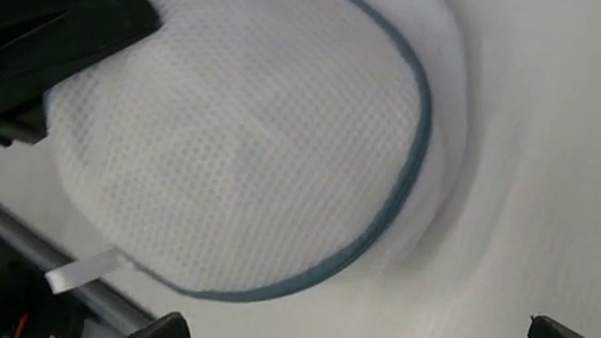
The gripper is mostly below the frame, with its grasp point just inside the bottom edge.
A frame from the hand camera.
Q1. Tell me the sideways offset of the whole bag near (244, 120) relative to the end effector. Tell me briefly.
A1. 4.7 cm left, more or less.

Q2. How far ahead, along the approach direction, is the whole bag from the gripper fingers? Tell me briefly.
A2. 11.2 cm ahead.

